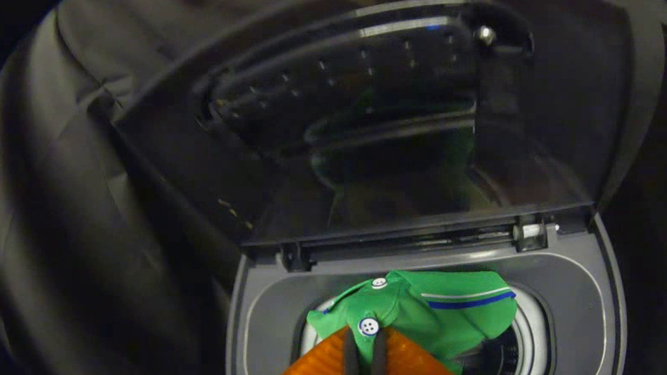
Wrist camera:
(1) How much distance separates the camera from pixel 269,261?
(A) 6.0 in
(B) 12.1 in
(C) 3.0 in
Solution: (B)
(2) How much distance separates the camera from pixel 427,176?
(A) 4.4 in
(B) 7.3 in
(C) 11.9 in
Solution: (B)
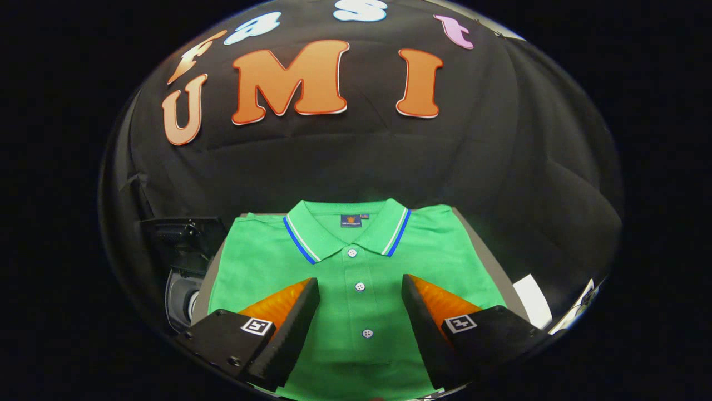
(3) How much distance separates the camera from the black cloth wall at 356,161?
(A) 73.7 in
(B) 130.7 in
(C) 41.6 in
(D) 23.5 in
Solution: (D)
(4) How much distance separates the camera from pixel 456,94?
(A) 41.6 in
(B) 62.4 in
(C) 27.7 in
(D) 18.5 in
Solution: (D)
